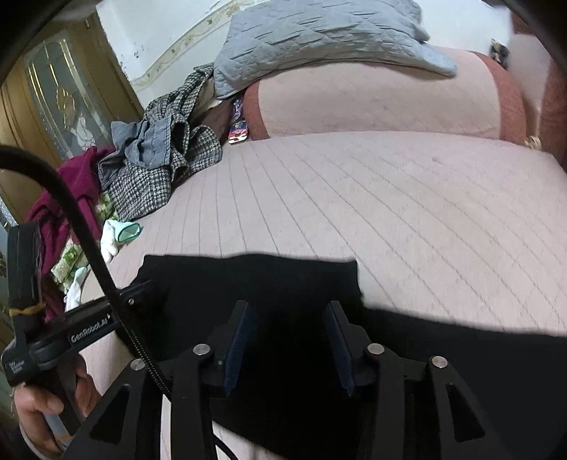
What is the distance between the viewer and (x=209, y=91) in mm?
565

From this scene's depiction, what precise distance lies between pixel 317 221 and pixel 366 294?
11.3cm

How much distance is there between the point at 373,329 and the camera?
0.128 meters

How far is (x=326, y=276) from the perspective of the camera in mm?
165

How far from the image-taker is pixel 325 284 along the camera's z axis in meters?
0.160

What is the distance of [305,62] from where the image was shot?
1.461 feet

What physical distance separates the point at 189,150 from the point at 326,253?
1.785 feet

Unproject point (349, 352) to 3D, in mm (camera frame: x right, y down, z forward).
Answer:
(26, 46, 72)

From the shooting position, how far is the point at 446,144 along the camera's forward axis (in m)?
0.304

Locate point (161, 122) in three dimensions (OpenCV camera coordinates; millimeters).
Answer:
(-334, -306, 488)

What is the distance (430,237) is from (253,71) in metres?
0.607

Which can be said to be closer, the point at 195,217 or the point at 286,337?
the point at 286,337

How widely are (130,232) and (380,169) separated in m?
0.498

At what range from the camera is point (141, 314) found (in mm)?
194

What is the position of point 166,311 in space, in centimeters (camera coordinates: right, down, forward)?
(-12.3, 8.3, 19.5)

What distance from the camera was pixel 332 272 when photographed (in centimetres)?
16.6

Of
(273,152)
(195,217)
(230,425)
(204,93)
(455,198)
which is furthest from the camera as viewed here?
(204,93)

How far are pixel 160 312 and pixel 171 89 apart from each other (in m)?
1.240

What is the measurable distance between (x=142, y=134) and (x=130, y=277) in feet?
1.498

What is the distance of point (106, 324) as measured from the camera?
4.21 inches

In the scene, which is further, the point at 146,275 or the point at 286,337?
the point at 146,275

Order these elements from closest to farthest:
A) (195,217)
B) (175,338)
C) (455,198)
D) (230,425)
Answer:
(230,425), (175,338), (455,198), (195,217)

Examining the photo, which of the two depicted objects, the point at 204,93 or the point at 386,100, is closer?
the point at 386,100
